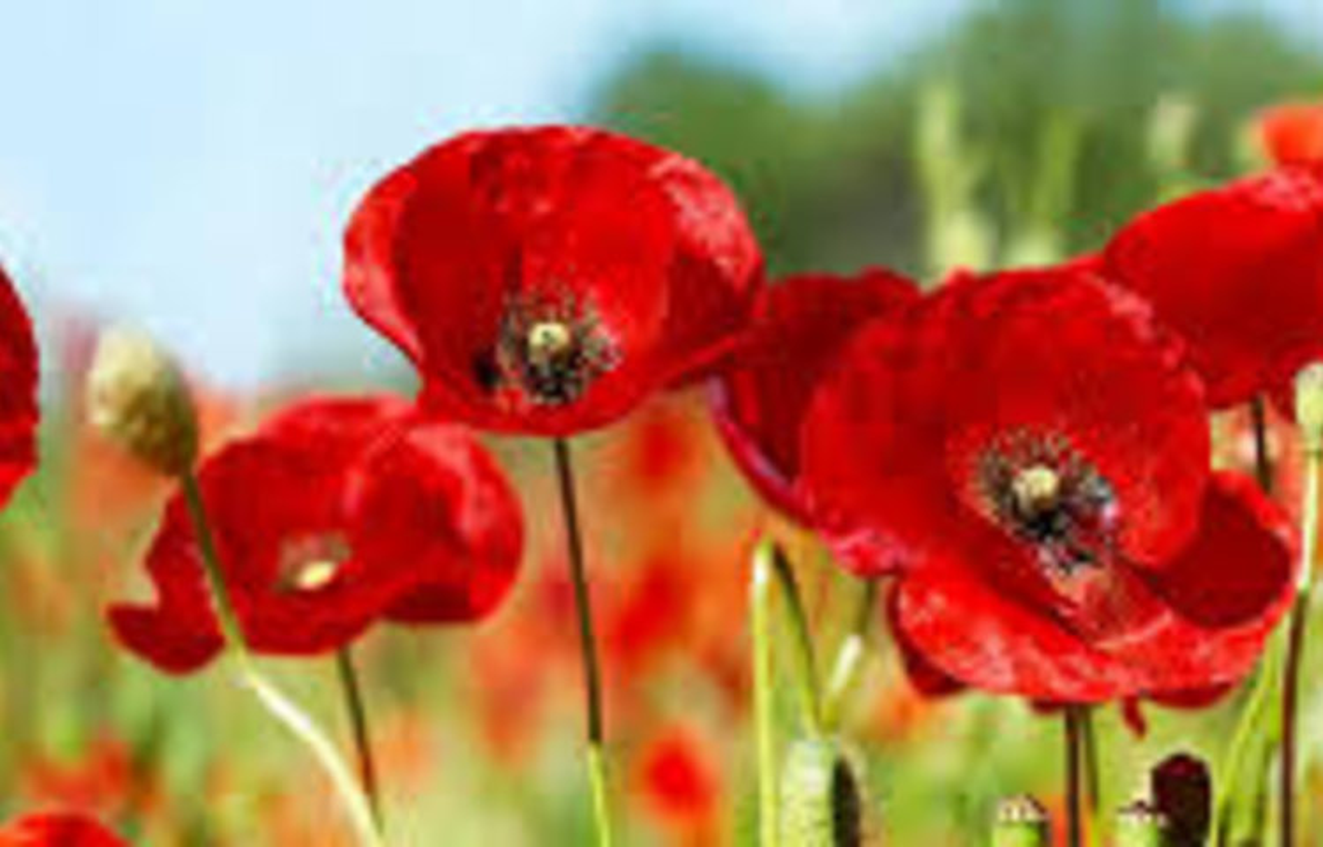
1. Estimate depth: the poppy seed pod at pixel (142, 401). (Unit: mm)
~574 millimetres
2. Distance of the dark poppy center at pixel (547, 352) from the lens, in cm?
~57.0 centimetres
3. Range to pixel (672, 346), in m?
~0.553 metres
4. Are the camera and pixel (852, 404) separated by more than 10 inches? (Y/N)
Y
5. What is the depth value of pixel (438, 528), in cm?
~62.6 centimetres
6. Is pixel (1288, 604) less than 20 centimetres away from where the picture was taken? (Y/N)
N
